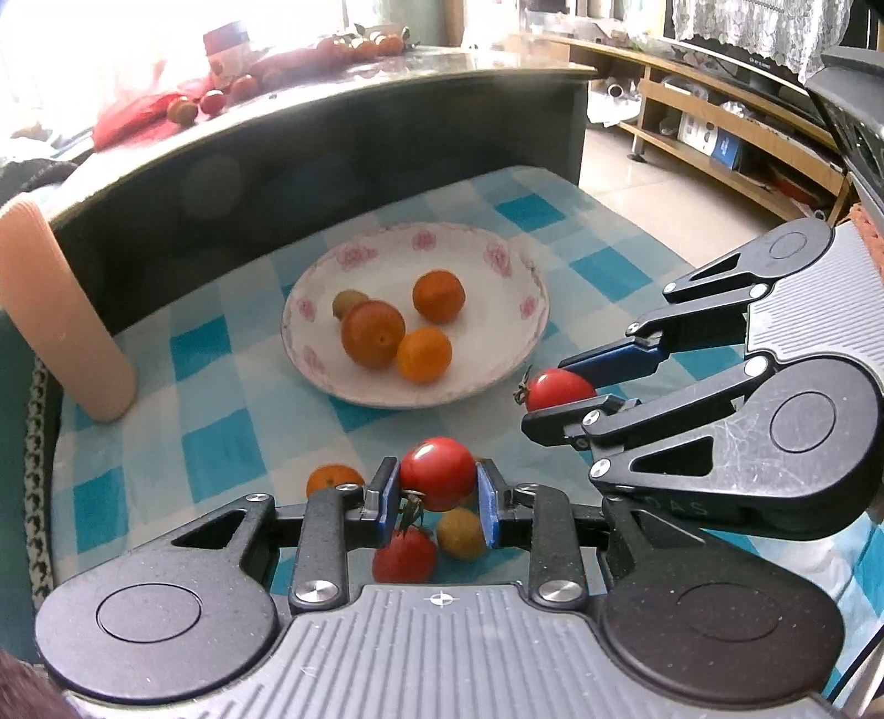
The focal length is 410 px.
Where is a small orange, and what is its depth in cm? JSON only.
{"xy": [425, 350], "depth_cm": 23.5}
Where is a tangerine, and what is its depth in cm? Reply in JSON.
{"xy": [373, 328], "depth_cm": 23.8}
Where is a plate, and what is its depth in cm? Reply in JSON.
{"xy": [501, 321], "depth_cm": 27.8}
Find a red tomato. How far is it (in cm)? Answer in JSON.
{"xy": [440, 468], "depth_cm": 13.4}
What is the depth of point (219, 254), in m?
0.324
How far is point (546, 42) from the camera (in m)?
1.203
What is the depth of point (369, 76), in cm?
31.9
